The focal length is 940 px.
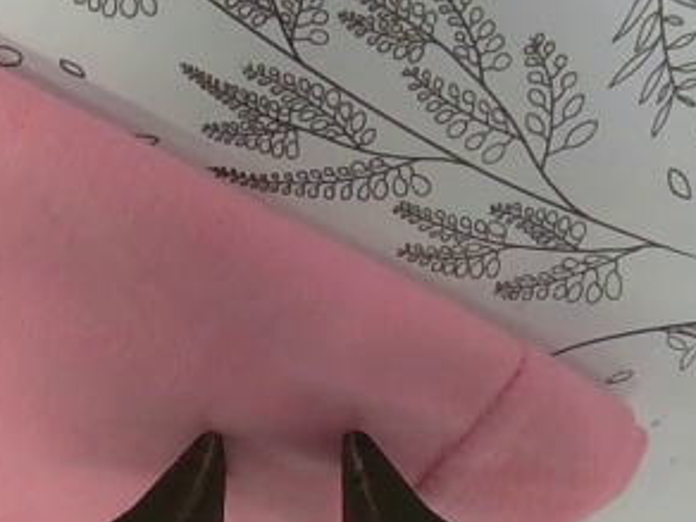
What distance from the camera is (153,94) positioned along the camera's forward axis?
119mm

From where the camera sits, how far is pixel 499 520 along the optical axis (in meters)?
0.164

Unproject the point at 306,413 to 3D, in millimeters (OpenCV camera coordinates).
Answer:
(-7, 24, 148)

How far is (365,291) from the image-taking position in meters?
0.137

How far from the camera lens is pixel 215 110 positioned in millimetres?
121

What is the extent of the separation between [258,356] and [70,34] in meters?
0.054

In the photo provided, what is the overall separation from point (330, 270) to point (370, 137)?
21mm

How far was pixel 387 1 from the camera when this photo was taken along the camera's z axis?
116 millimetres

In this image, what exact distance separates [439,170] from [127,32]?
45mm

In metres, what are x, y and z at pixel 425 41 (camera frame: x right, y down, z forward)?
(0.009, -0.027, 0.120)

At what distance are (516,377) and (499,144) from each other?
0.040 m

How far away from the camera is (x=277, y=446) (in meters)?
0.151

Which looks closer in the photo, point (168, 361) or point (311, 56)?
point (311, 56)

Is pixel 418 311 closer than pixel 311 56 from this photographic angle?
No

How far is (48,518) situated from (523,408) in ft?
0.267

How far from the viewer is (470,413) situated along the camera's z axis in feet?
0.497

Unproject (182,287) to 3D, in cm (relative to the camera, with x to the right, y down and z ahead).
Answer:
(-2.4, 0.4, 13.3)

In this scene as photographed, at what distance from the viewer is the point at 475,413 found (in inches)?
5.96

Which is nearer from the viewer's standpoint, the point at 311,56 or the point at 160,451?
the point at 311,56

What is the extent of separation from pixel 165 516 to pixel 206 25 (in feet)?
0.192

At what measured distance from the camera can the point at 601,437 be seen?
6.14 inches
